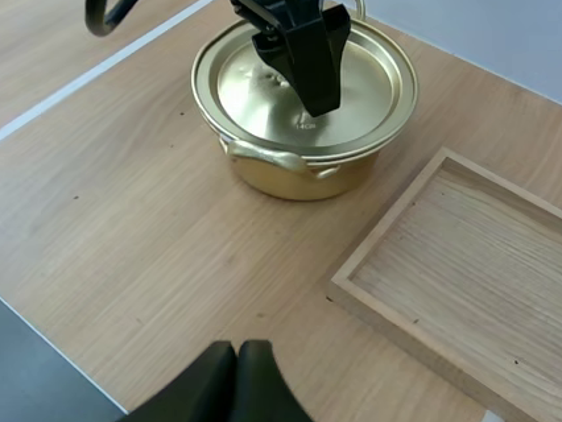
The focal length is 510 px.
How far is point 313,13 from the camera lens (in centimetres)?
27.9

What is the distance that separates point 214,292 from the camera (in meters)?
0.363

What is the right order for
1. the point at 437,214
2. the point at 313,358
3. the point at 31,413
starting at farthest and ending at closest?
the point at 31,413, the point at 437,214, the point at 313,358

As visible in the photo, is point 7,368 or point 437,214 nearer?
point 437,214

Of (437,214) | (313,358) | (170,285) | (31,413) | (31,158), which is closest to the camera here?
(313,358)

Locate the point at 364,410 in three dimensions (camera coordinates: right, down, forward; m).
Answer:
(0.052, 0.125, 0.314)

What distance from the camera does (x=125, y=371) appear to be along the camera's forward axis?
328 mm

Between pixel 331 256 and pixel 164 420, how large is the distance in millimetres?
311

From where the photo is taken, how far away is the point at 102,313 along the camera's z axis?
1.156 ft

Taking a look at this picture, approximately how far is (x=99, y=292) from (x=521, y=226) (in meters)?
0.318

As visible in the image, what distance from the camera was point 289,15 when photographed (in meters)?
0.278

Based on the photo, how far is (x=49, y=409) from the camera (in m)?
1.006

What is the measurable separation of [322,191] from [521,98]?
24.2 cm

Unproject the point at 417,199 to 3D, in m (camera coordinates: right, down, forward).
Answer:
(0.108, -0.009, 0.402)

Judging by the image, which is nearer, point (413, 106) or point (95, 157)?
point (413, 106)

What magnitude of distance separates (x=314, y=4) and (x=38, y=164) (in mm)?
278

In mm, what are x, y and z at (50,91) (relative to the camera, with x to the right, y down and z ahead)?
(-214, -111, 484)

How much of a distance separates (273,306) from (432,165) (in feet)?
0.555

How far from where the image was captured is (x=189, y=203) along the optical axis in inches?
16.12

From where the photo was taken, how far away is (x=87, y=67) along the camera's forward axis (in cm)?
50.5

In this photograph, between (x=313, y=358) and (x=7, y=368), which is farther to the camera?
(x=7, y=368)

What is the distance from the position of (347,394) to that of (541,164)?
0.272 meters

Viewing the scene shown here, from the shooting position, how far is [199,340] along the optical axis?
34.1 cm
